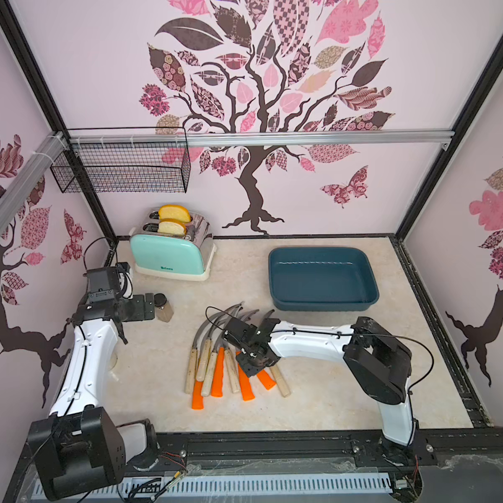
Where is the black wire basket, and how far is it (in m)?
(83, 168), 0.994 m
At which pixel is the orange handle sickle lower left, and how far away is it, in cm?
(198, 396), 83.5 cm
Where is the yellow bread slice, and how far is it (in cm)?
(175, 212), 102.7 cm
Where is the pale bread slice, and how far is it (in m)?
(166, 226), 1.004 m
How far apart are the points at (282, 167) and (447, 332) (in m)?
0.787
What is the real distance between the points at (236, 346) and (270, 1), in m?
0.814
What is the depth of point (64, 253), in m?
0.980
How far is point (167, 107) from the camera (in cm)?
88.9
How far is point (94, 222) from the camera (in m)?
1.158
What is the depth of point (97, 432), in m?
0.398
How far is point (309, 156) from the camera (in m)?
1.027
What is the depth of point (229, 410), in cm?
82.3
